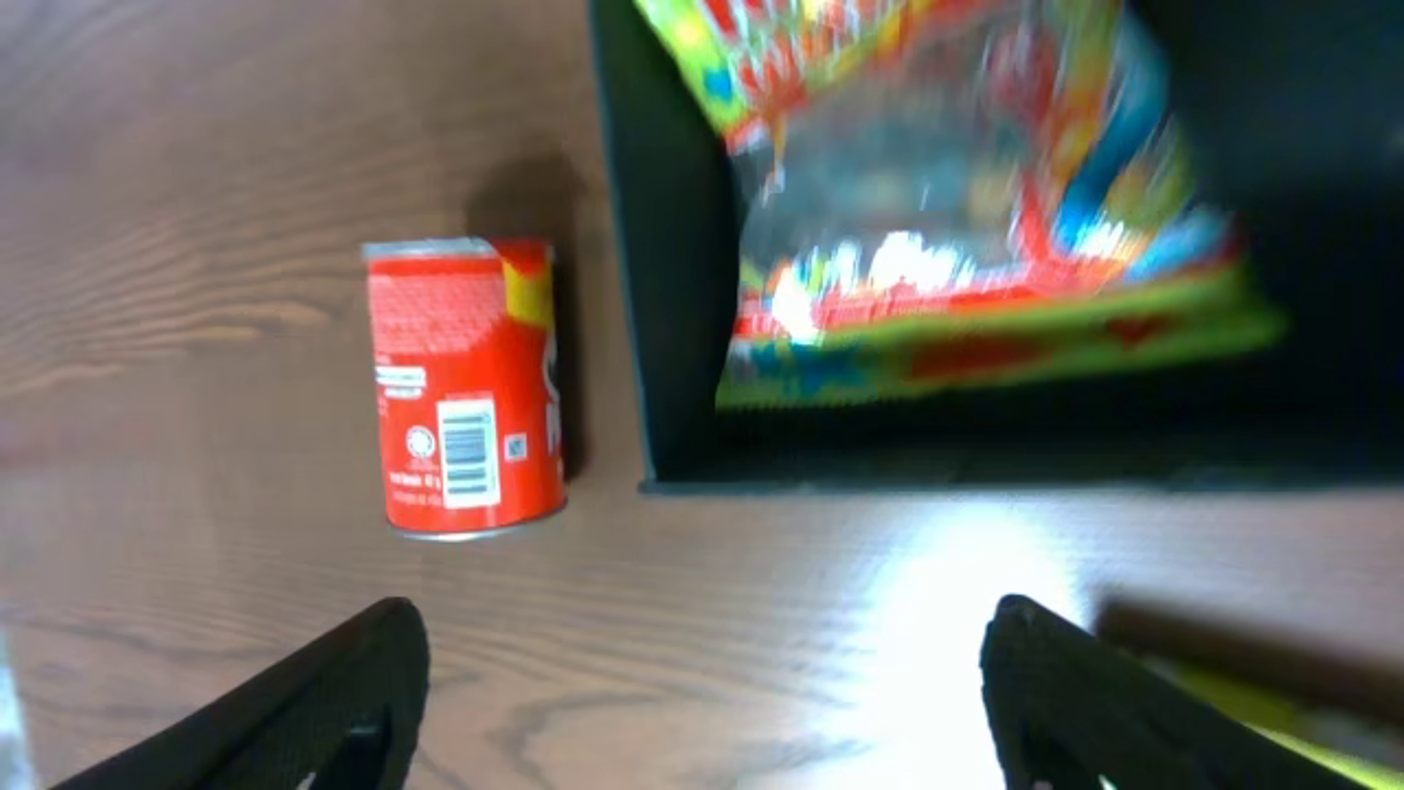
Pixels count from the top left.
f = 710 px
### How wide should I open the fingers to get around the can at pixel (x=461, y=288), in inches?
Maybe 2.4 in.

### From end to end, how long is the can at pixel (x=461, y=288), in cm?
It's 9.9 cm long.

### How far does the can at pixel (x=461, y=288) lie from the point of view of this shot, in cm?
Somewhere near 23.1 cm.

